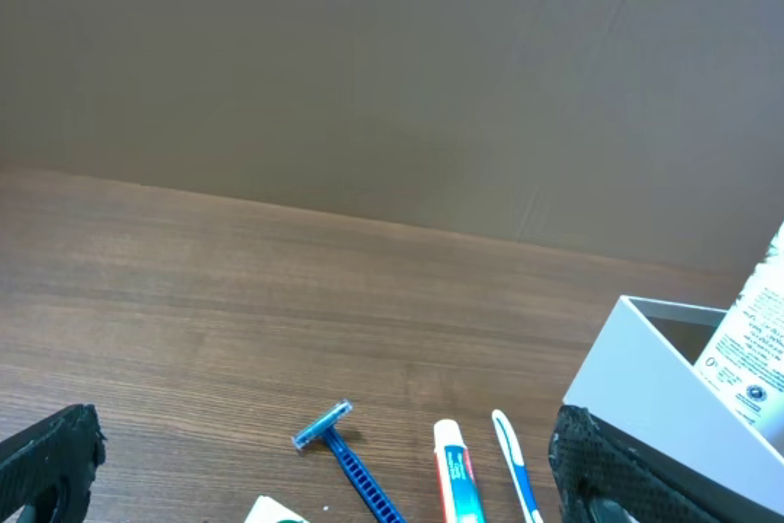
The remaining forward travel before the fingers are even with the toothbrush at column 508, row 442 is 16 centimeters.
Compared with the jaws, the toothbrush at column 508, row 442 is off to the right.
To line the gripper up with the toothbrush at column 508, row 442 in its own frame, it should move 12 centimeters to the right and 17 centimeters down.
